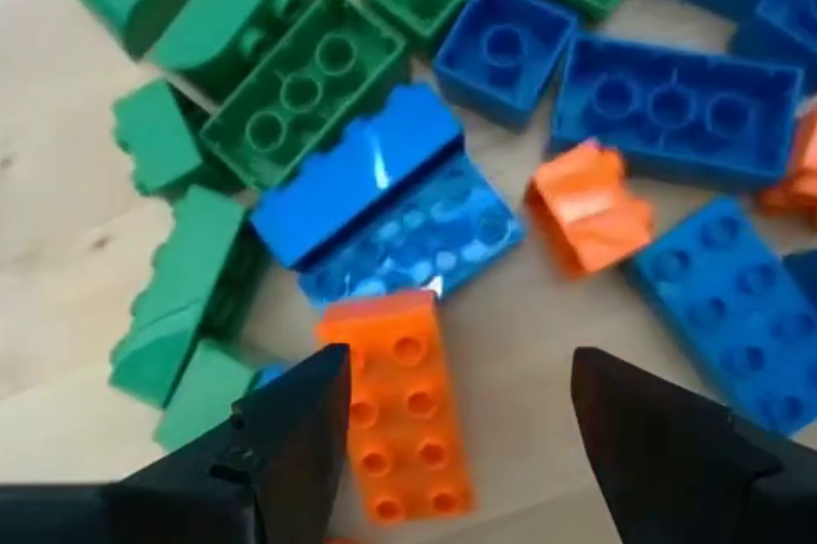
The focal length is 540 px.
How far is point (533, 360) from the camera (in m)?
0.172
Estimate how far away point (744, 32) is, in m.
0.161
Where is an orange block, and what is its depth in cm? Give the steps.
Location: (591, 220)
Edge pixels: (559, 157), (618, 261)
Size in pixels = √((618 − 559)² + (261 − 157)²) = 120 px
Physical size ≈ 3.2 cm
Distance = focal length × physical size ÷ size in pixels = 540 × 3.2 ÷ 120 = 14.4 cm
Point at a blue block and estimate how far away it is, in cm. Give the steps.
Location: (759, 342)
Edge pixels: (693, 364), (796, 286)
Size in pixels = √((796 − 693)² + (364 − 286)²) = 129 px
Physical size ≈ 3.4 cm
Distance = focal length × physical size ÷ size in pixels = 540 × 3.4 ÷ 129 = 14.2 cm
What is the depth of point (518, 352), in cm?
17.3
